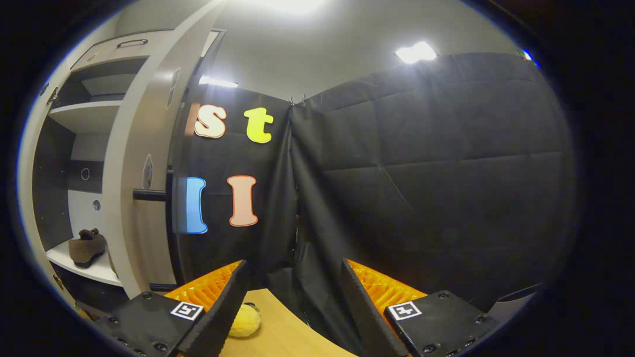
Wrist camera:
How far off is the yellow plush toy at pixel (244,321) from the surface at (410,191)? Tell me briefly.
~78.7 cm
How far off is the surface at (205,231) from the surface at (378,133)? Tell me briefly.
~104.3 cm
How far off is the surface at (277,186) from the surface at (316,236)? Tell me briefly.
~44.6 cm
How far off is the surface at (269,116) from the surface at (286,183)? Tell me briefly.
~56.1 cm
